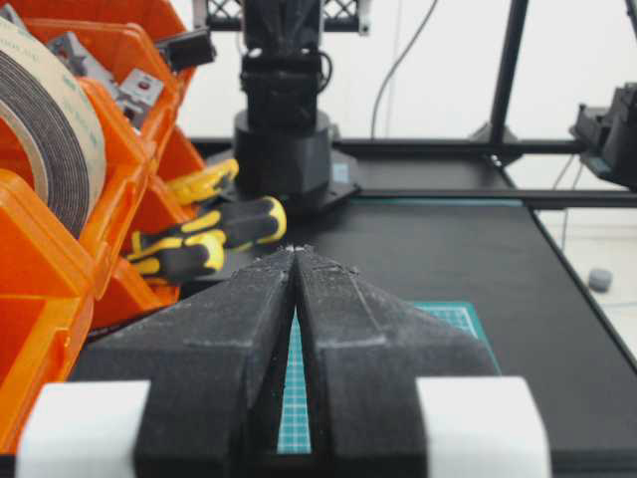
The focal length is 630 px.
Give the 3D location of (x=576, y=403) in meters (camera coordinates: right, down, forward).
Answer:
(0.038, 0.024, 0.089)

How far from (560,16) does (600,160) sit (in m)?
1.244

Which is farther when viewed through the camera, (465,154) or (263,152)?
(465,154)

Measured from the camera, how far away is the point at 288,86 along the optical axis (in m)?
0.770

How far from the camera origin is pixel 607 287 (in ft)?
6.781

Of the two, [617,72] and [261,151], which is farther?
[617,72]

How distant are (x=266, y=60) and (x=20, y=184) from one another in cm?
60.0

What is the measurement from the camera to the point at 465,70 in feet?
6.723

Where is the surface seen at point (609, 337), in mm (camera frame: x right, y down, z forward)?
(46, 16, 97)

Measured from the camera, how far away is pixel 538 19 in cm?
194.1

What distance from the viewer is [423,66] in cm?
203.5

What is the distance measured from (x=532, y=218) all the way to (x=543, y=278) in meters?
0.133

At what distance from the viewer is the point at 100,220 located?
253 mm

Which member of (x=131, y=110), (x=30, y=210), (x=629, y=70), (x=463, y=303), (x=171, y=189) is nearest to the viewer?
(x=463, y=303)

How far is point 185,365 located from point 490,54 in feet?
7.018

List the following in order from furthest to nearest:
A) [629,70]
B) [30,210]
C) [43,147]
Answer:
[629,70]
[43,147]
[30,210]

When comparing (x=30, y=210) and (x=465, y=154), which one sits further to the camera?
(x=465, y=154)

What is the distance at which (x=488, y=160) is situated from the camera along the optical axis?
0.941 meters

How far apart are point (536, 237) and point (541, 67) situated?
146.6 cm

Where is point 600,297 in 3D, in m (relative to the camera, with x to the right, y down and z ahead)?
(0.956, 0.203, 2.052)

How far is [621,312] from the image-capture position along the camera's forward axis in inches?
78.48

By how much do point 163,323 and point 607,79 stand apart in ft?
7.488

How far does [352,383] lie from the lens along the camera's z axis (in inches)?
2.42
